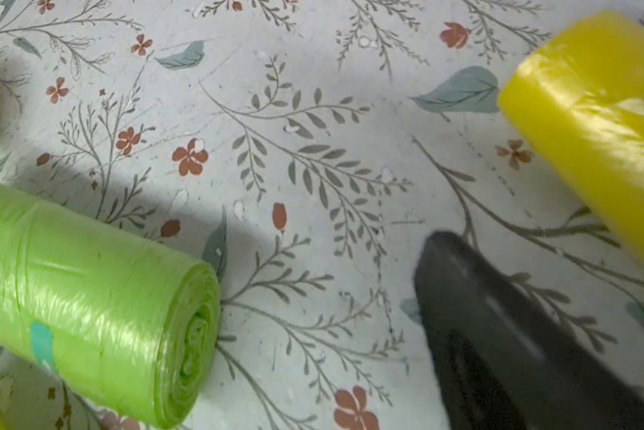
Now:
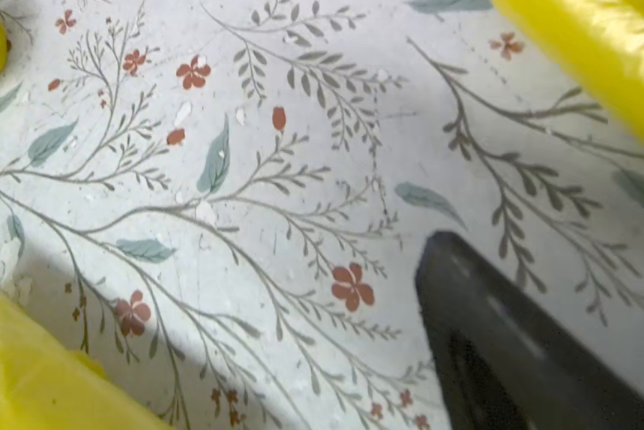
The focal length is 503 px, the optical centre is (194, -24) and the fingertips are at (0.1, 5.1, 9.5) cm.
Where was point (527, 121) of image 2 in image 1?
[537, 239]
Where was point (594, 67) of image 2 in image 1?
[611, 199]
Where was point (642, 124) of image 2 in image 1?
out of view
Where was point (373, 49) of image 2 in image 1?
[377, 146]
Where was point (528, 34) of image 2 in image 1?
[537, 147]
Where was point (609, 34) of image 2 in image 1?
[627, 168]
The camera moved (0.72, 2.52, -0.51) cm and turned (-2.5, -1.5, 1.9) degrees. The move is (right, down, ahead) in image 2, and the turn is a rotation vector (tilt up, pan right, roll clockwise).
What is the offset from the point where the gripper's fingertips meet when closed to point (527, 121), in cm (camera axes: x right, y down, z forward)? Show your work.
In image 1: (537, 239)
Lens distortion: small, but non-square pixels can throw off triangulation
Depth ~ 18.1 cm
Right of the camera ~ 12.0 cm
Down from the camera ~ 4.9 cm
Offset = (right, down, depth) - fingertips = (12.0, 4.9, 18.1) - (0.1, 5.1, 9.5) = (11.9, -0.2, 8.6) cm
If I closed now, would that point be between the fingertips? no
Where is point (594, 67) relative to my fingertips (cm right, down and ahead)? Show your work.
In image 1: (611, 199)
Lens distortion: small, but non-square pixels can throw off triangulation
Depth ~ 15.5 cm
Right of the camera ~ 12.4 cm
Down from the camera ~ 2.6 cm
Offset = (right, down, depth) - fingertips = (12.4, 2.6, 15.5) - (0.1, 5.1, 9.5) = (12.3, -2.5, 6.0) cm
If I closed now, would that point be between the fingertips? no
